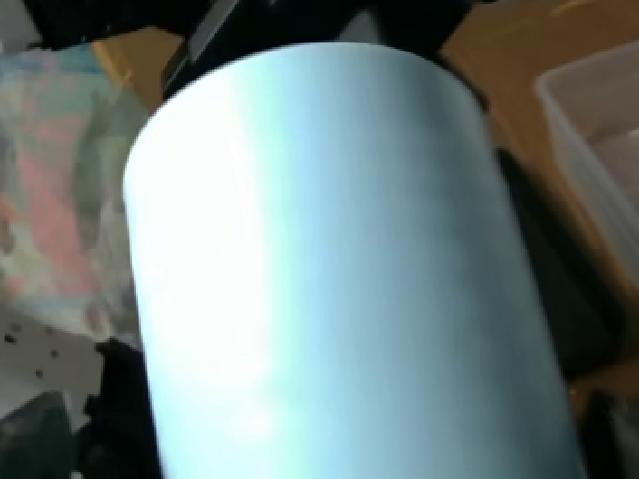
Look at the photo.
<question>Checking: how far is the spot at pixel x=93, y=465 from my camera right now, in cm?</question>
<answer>Approximately 40.2 cm</answer>
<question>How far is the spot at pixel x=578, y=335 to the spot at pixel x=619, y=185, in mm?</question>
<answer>Approximately 188 mm</answer>
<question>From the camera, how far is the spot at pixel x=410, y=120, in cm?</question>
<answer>Approximately 8.4 cm</answer>
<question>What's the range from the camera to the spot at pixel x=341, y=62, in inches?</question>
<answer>Approximately 3.3 in</answer>
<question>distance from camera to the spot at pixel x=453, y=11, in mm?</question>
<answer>Approximately 172 mm</answer>
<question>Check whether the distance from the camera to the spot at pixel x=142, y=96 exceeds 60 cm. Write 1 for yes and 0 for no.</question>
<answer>1</answer>
